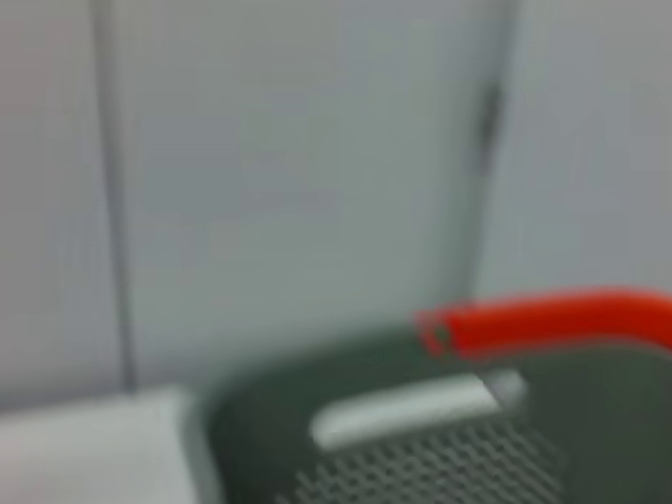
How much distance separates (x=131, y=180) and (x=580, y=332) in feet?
1.059

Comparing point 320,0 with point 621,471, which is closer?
point 621,471

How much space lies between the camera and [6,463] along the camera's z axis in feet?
1.906

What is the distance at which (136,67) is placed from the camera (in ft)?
1.900

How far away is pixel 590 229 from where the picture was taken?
0.592 m

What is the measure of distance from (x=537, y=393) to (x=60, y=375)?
1.250ft

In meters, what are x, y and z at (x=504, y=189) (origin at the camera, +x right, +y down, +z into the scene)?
(0.123, -0.046, 0.675)

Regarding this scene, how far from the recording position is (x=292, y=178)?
65.1cm

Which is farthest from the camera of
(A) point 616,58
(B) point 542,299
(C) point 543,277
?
(C) point 543,277

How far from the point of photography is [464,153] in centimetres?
68.1

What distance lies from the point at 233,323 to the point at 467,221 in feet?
0.646

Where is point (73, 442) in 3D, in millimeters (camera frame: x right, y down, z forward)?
(-171, 124, 600)

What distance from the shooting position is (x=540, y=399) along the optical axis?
44.8 centimetres

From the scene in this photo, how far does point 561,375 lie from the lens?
440mm

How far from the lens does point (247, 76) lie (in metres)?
0.603

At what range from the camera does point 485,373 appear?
42.4 cm

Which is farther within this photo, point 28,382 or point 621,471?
point 28,382

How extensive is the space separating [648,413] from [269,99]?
0.314 metres

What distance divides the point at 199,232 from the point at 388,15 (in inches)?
7.69

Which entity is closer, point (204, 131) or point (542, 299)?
point (542, 299)

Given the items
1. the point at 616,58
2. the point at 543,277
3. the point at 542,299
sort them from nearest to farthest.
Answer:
1. the point at 542,299
2. the point at 616,58
3. the point at 543,277

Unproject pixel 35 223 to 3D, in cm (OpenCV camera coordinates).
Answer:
(-19.7, -1.9, 61.2)

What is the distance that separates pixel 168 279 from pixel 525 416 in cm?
30.7
